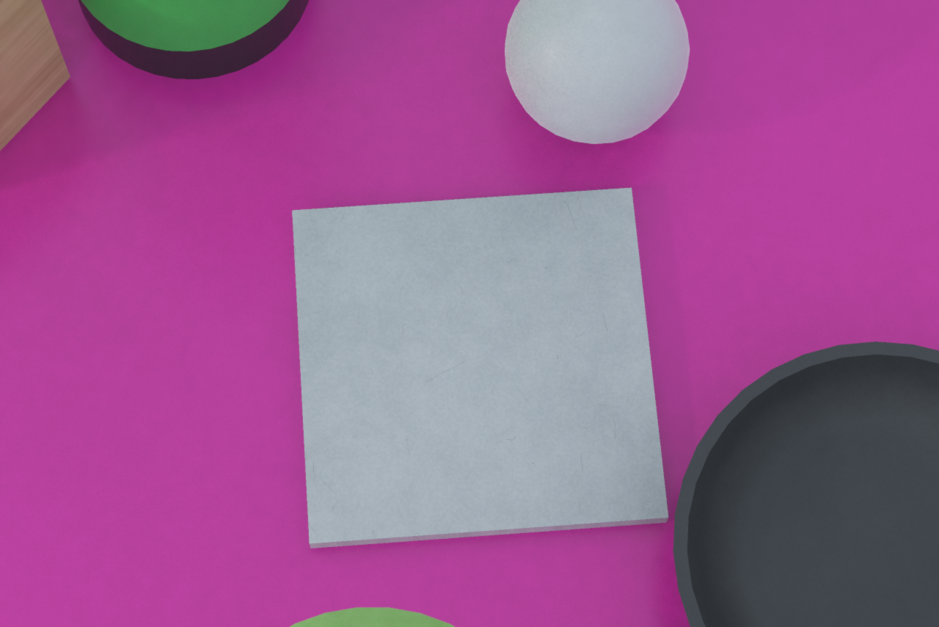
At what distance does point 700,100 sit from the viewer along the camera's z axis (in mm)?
502

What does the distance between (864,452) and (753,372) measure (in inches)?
1.24

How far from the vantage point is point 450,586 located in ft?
1.511

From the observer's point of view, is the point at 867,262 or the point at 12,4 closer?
the point at 12,4

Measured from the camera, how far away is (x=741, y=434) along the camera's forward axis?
457 millimetres

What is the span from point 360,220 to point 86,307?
6.7 centimetres

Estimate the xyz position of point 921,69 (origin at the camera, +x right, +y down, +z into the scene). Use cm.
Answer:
(11.0, -5.9, 50.5)

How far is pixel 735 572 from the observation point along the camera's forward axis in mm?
456

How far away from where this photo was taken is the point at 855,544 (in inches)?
18.14

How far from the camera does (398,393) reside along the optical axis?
47.1cm

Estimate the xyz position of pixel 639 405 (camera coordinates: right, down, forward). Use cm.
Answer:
(3.9, 2.1, 47.1)

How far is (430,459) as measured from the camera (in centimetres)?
46.6

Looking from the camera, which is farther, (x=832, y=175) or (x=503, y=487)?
(x=832, y=175)

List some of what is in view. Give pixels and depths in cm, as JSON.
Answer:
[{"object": "tile", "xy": [475, 368], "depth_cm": 47.3}]

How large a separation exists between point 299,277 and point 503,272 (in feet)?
0.155

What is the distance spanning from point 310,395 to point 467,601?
2.31 inches

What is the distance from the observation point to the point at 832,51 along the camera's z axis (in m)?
0.507
